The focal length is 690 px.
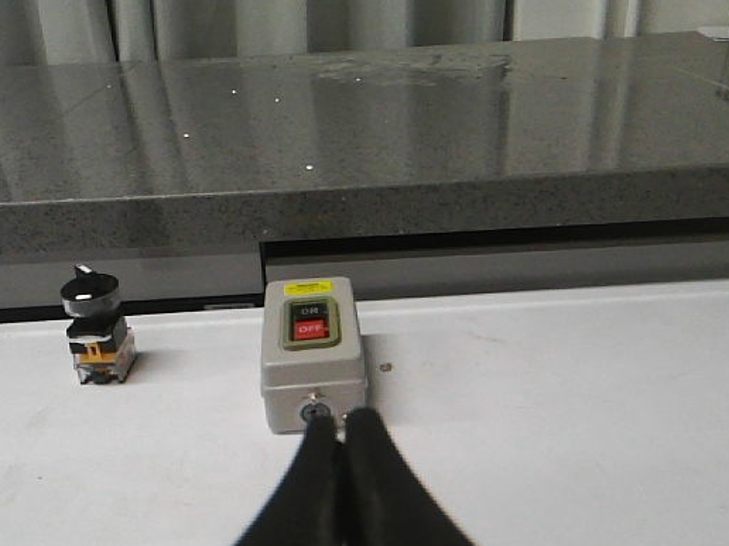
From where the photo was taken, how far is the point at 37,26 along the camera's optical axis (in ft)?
3.369

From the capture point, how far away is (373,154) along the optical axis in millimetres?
560

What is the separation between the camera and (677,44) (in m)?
0.970

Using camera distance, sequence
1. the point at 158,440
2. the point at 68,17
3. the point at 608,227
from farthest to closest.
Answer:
the point at 68,17 → the point at 608,227 → the point at 158,440

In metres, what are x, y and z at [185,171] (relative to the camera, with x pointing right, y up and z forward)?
(-0.138, 0.079, 0.533)

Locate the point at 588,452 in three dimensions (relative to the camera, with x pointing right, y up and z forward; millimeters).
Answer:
(119, -96, 378)

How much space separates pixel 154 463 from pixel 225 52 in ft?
2.804

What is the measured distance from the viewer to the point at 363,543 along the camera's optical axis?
8.1cm

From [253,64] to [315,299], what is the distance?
0.623 metres

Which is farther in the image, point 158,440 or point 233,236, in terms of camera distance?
point 233,236

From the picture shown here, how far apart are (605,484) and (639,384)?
9.5 cm

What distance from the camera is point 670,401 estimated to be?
416 millimetres

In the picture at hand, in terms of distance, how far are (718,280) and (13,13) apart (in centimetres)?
100.0

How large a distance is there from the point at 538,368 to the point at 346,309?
0.130 m

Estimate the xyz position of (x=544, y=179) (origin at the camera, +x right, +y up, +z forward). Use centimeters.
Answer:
(12.6, 6.5, 49.3)

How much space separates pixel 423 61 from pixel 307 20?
0.221 meters

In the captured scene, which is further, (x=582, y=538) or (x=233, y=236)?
(x=233, y=236)

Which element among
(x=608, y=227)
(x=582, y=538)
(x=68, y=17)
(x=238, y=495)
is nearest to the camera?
(x=582, y=538)

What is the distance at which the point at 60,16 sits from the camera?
99.8 cm

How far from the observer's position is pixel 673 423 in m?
0.397

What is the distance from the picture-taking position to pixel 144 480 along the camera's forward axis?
36.6cm

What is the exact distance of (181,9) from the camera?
102.0 cm

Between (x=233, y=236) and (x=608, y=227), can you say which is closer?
(x=233, y=236)
